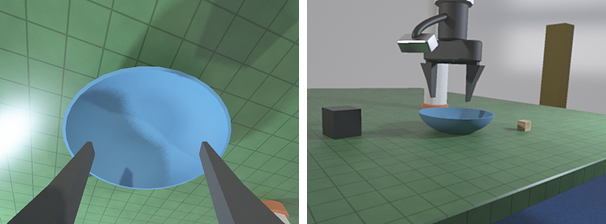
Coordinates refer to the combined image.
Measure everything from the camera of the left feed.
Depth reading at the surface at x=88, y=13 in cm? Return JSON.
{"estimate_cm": 14.4}
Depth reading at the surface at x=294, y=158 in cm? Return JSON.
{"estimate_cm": 25.7}
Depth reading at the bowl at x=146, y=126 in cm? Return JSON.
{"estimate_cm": 21.2}
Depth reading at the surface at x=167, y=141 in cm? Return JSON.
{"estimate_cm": 22.7}
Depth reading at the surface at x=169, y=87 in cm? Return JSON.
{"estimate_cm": 17.5}
